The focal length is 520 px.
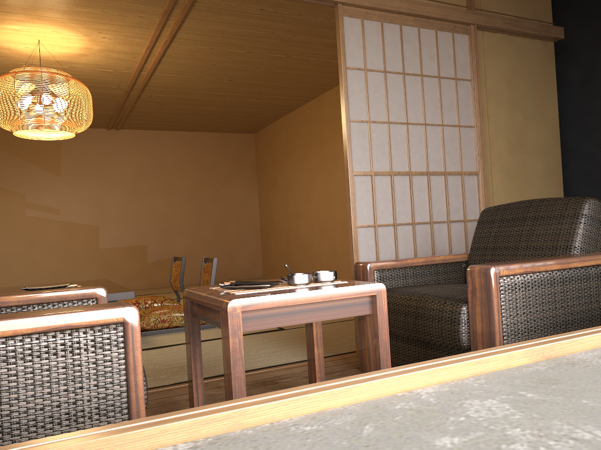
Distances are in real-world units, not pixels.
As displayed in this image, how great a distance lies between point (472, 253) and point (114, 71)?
4326 millimetres

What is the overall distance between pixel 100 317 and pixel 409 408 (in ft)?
2.40

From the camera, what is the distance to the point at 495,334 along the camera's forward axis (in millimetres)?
1731

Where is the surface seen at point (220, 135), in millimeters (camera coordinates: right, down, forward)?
(-1334, -1686, 8731)

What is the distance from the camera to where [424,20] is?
314 cm

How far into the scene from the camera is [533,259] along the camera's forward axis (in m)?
1.94

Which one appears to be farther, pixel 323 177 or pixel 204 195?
pixel 204 195

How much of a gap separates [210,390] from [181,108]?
17.7ft

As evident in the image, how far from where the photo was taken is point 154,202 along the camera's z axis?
8.22 metres

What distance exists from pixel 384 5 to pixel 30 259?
21.1ft

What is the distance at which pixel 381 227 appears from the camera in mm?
3859

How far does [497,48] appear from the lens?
3457mm

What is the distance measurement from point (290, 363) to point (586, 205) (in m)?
1.59

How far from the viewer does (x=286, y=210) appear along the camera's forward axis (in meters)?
7.95

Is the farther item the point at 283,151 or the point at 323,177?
the point at 283,151

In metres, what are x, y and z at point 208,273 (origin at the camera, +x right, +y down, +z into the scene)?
(-0.76, 0.32, 4.32)

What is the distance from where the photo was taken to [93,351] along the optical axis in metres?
1.19

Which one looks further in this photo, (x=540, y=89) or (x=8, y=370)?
(x=540, y=89)

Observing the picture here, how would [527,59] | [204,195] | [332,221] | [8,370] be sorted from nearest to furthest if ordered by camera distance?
[8,370]
[527,59]
[332,221]
[204,195]

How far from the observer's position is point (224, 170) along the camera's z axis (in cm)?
874

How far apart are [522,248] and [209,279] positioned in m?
2.58

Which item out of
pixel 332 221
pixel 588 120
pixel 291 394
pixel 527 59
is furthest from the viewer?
pixel 332 221

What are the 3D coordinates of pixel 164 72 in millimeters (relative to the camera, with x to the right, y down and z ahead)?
(-1441, -1732, 5519)
